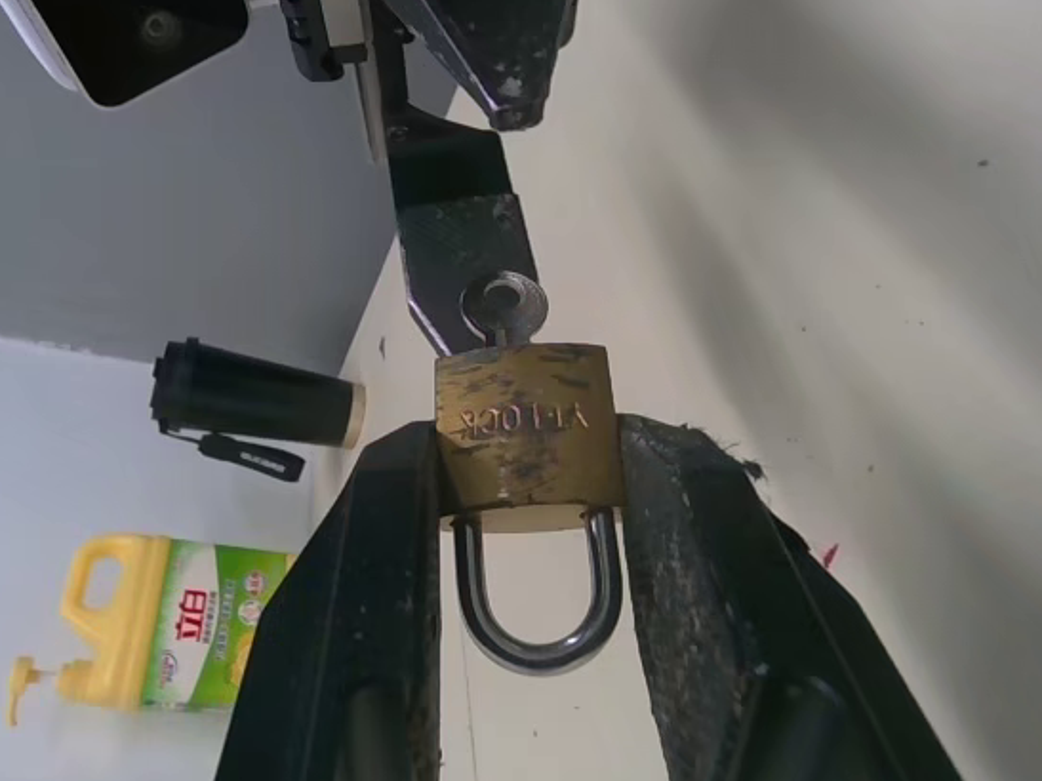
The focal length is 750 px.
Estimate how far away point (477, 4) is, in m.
0.091
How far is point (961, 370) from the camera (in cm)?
15.4
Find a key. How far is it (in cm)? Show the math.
Location: (505, 313)
Edge pixels: (478, 330), (537, 284)
Apparent size = √((537 - 478)² + (330 - 284)²) = 75 px
True size ≈ 1.3 cm
Depth = focal length · true size / apparent size = 750 · 1.3 / 75 = 13.0 cm
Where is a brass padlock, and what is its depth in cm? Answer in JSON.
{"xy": [524, 433], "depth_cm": 9.4}
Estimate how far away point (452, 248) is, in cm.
13.0
